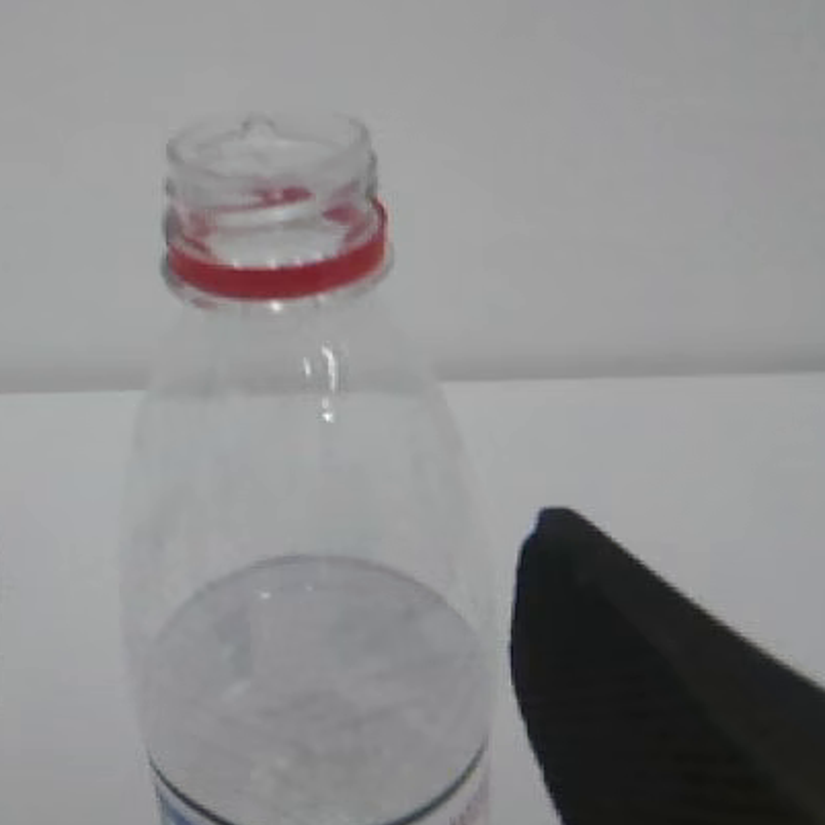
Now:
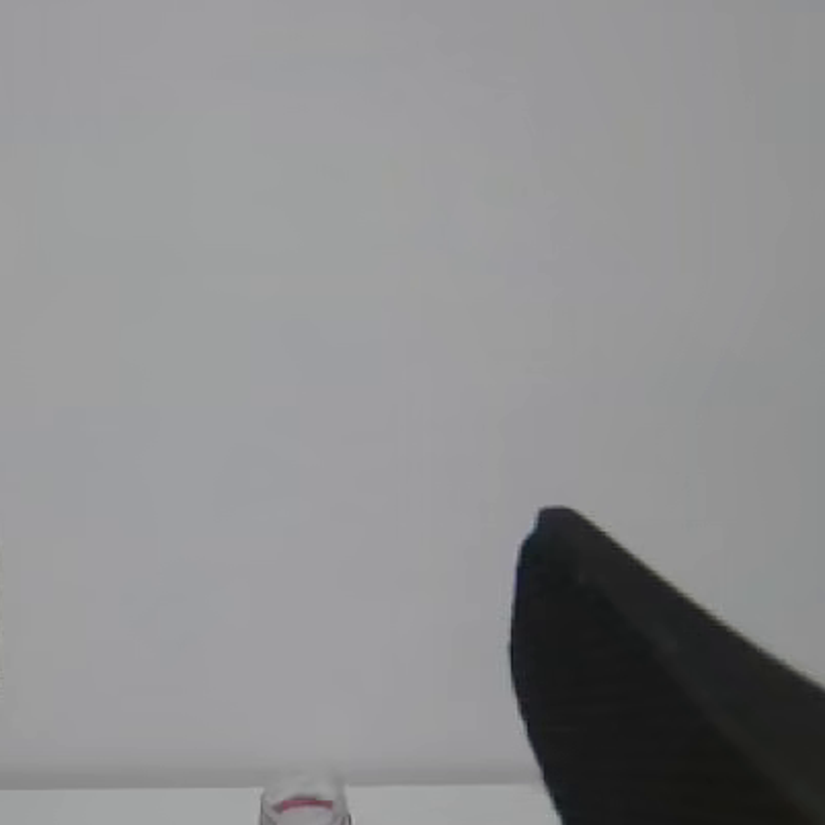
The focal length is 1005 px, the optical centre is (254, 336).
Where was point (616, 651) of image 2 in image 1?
on the gripper
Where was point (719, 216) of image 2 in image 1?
out of view
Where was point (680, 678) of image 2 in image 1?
on the gripper
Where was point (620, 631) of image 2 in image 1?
on the gripper
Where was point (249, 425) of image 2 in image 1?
out of view
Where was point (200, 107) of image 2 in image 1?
out of view
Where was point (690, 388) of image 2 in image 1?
out of view
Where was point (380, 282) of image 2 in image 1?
out of view
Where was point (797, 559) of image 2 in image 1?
out of view
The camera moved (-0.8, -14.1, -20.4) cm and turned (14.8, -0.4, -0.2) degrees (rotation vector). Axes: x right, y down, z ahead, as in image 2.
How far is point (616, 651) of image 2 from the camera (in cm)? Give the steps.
In image 1: it moves with the camera, so can't triangulate
Depth by eye ≈ 9.3 cm
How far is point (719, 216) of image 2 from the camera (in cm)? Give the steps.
In image 1: out of view, so can't triangulate
Depth by eye ≈ 57.7 cm
